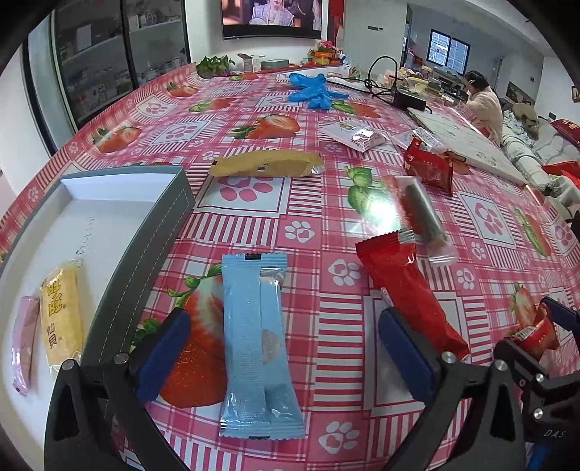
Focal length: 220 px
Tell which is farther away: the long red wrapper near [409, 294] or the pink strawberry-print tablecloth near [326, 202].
the pink strawberry-print tablecloth

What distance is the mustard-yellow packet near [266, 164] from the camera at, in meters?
0.173 meters

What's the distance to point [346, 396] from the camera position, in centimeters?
8.8 centimeters

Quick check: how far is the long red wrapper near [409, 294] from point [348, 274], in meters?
0.039 meters

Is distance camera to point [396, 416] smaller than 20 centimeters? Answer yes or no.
yes

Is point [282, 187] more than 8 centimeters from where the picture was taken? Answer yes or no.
yes

